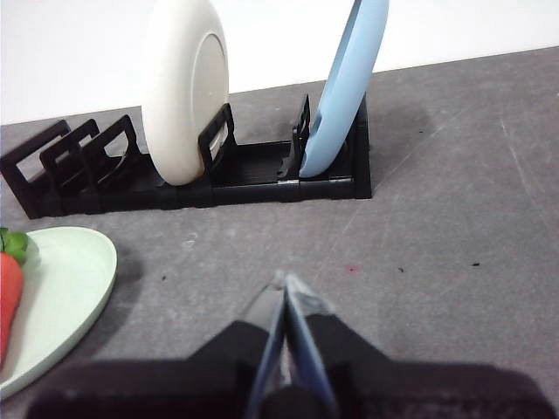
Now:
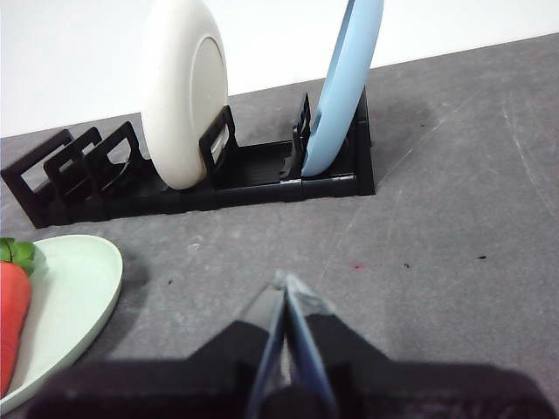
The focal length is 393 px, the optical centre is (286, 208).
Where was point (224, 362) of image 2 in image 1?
on the gripper
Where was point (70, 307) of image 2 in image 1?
[61, 299]
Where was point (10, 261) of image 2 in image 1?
[2, 251]
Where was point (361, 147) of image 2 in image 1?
[359, 151]
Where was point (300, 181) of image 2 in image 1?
[298, 181]
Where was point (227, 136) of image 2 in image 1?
[226, 134]
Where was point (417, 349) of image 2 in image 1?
[409, 353]
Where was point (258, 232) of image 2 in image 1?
[254, 231]
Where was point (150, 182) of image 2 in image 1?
[147, 177]
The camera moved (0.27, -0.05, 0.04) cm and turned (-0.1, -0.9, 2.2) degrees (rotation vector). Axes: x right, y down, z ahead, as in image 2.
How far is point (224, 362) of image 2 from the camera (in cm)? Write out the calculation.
Match in image 1: it moves with the camera, so can't triangulate
Estimated depth ≈ 5.8 cm
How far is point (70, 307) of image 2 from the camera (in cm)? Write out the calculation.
Match in image 1: (61, 299)
Lens distortion: small
Corrected for the turn = (61, 299) rotated by (0.1, 0.9, -2.2) degrees = (73, 306)
Parallax in x = 73 - 70 = 3 px, too small to triangulate
Estimated depth ≈ 33.4 cm
